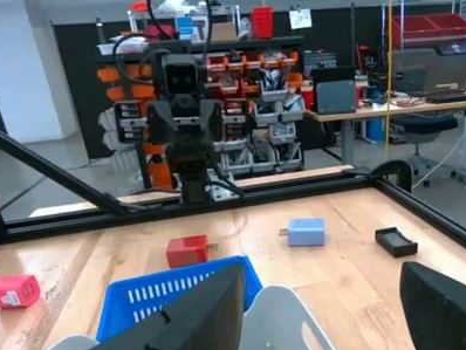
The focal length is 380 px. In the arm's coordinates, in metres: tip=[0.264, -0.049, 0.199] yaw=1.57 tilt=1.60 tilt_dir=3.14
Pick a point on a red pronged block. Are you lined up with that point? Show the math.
Red pronged block: pixel (187, 247)
Spot straight below the gripper: below the image
Error right in the image ≈ -0.161 m
Error up in the image ≈ 0.386 m
Image right, in the arm's axes = (cos(yaw), sin(yaw)) = (cos(1.57), sin(1.57)) = (0.001, 1.000)
Image up, in the arm's axes = (-sin(yaw), cos(yaw)) = (-1.000, 0.001)
Move = error right * image right + error up * image up = -0.161 * (0.001, 1.000) + 0.386 * (-1.000, 0.001) = (-0.386, -0.161) m
Goal = tip + move = (0.264, -0.049) + (-0.386, -0.161) = (-0.122, -0.210) m
Distance to move = sqrt((-0.386)^2 + (-0.161)^2) = 0.418 m
Lined up (within 0.02 m)? 0.418 >= 0.02, so no
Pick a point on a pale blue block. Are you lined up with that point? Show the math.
Pale blue block: pixel (305, 233)
Spot straight below the gripper: below the image
Error right in the image ≈ 0.004 m
Error up in the image ≈ 0.415 m
Image right, in the arm's axes = (cos(yaw), sin(yaw)) = (cos(1.57), sin(1.57)) = (0.001, 1.000)
Image up, in the arm's axes = (-sin(yaw), cos(yaw)) = (-1.000, 0.001)
Move = error right * image right + error up * image up = 0.004 * (0.001, 1.000) + 0.415 * (-1.000, 0.001) = (-0.415, 0.004) m
Goal = tip + move = (0.264, -0.049) + (-0.415, 0.004) = (-0.151, -0.045) m
Distance to move = sqrt((-0.415)^2 + 0.004^2) = 0.415 m
Lined up (within 0.02 m)? 0.415 >= 0.02, so no
